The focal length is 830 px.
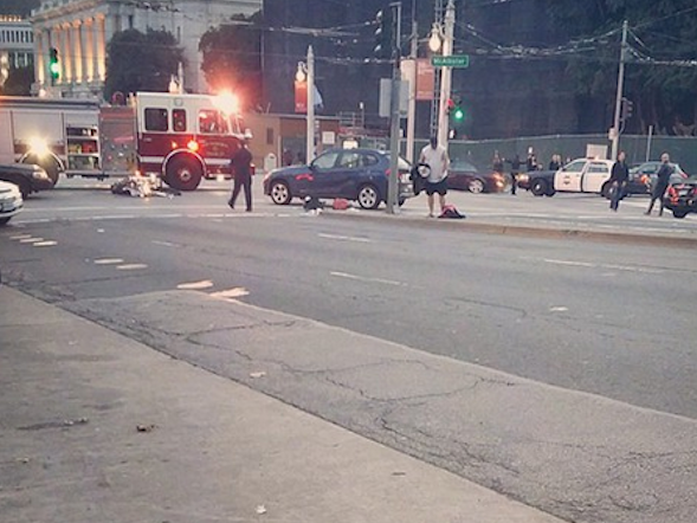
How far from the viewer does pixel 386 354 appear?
257 inches

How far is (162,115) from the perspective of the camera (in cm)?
2850

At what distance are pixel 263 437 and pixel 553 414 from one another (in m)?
1.79

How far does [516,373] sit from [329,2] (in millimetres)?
65935

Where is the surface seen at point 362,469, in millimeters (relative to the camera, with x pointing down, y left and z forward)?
(1073, -74, 4266)

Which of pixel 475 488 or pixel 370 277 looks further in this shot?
pixel 370 277

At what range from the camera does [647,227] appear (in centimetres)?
1821

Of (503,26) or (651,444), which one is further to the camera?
(503,26)

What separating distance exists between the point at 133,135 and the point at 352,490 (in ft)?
88.3

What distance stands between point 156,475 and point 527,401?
2422mm

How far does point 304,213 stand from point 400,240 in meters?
6.50

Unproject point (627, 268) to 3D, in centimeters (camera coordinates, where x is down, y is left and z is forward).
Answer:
(9, -389, 1138)

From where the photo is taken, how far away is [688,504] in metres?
3.85

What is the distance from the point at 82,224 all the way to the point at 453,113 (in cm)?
2042

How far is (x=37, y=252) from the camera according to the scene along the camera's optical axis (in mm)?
12912

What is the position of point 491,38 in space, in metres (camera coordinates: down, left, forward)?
(-17.32, -11.12, 63.79)

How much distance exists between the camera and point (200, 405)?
5.32 meters

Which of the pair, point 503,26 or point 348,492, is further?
point 503,26

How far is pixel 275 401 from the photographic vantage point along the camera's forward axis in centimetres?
541

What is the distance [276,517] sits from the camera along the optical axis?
371cm

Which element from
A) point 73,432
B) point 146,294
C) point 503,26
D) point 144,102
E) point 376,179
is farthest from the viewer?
point 503,26

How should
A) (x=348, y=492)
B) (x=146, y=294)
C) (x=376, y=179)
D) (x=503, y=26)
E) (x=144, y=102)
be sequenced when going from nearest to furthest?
(x=348, y=492) → (x=146, y=294) → (x=376, y=179) → (x=144, y=102) → (x=503, y=26)

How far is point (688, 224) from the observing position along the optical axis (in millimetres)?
19672
